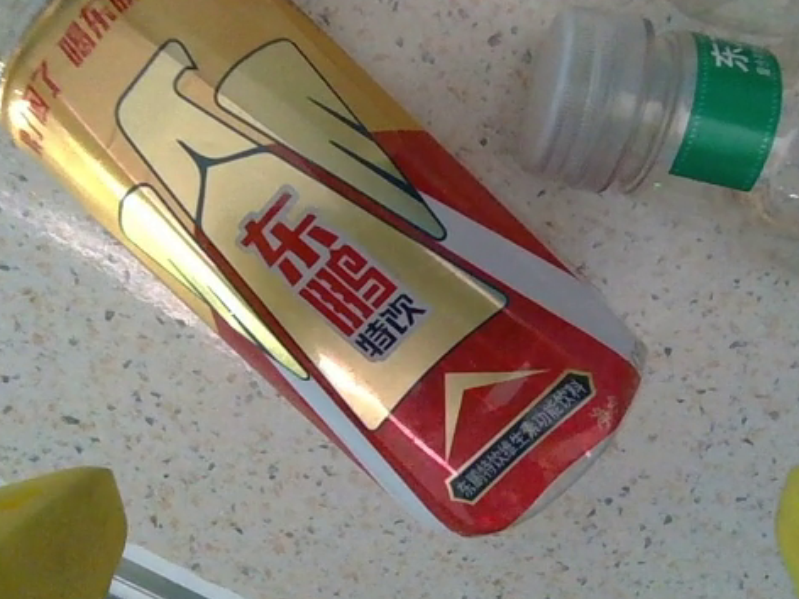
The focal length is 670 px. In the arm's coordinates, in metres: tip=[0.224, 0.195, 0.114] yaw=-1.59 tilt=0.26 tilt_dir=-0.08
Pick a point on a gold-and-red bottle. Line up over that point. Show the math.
Gold-and-red bottle: at (317, 263)
Where the gripper would land: (442, 387)
Error right in the picture ~ -0.023 m
Error up in the picture ~ 0.026 m
Picture right, in the arm's axes = (cos(yaw), sin(yaw)) = (cos(-1.59), sin(-1.59)) = (-0.019, -1.000)
Picture up, in the arm's axes = (-sin(yaw), cos(yaw)) = (1.000, -0.019)
Move = error right * picture right + error up * picture up = -0.023 * (-0.019, -1.000) + 0.026 * (1.000, -0.019) = (0.026, 0.023) m
Target = tip + move = (0.224, 0.195) + (0.026, 0.023) = (0.250, 0.218) m
Distance to move = sqrt(0.026**2 + 0.023**2) = 0.035 m
Lined up before the move (within 0.02 m)? 0.035 >= 0.02, so no
